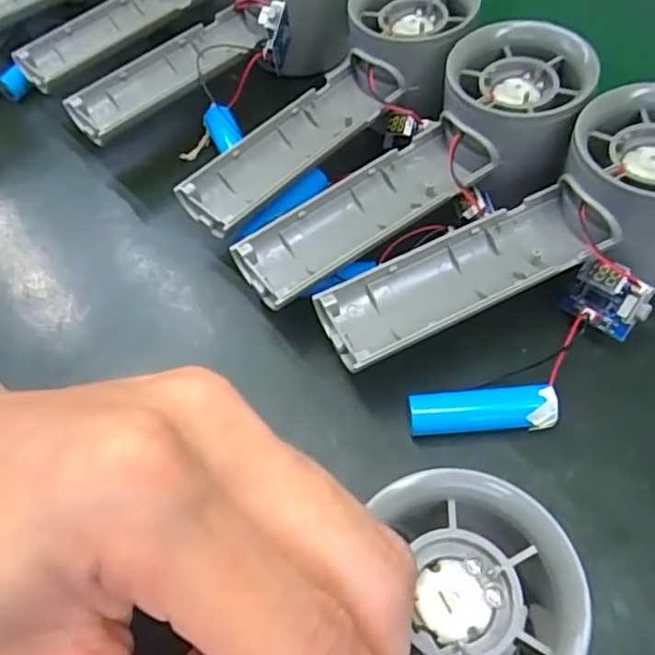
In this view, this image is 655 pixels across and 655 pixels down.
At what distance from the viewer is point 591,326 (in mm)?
238

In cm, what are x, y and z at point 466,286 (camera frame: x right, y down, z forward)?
(5.2, -1.5, 23.9)

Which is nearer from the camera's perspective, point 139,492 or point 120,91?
point 139,492

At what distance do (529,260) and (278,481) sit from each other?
16.1 cm

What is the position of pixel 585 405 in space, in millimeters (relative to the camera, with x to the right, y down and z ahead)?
(93, 28, 230)

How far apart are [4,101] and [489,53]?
0.26 meters

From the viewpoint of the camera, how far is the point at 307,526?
113 millimetres

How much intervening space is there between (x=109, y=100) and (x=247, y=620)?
0.896 ft

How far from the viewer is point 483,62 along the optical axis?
26.7 cm

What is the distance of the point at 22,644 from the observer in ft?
0.35

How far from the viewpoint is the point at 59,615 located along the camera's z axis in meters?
0.11

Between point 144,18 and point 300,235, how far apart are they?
0.585 feet

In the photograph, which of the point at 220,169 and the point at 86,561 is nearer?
the point at 86,561

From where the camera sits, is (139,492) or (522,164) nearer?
(139,492)

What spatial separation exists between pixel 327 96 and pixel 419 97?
0.138 ft

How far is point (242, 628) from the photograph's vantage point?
100 millimetres

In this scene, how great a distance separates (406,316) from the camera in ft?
0.78

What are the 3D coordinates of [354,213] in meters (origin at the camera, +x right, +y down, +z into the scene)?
(0.011, -0.047, 0.262)

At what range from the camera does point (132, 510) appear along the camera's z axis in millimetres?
95

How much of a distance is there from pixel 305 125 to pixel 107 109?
9.8cm

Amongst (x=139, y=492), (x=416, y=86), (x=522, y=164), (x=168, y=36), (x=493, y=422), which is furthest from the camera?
(x=168, y=36)

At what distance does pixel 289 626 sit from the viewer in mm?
100

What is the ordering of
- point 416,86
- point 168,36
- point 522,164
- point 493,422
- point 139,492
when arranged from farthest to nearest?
point 168,36, point 416,86, point 522,164, point 493,422, point 139,492
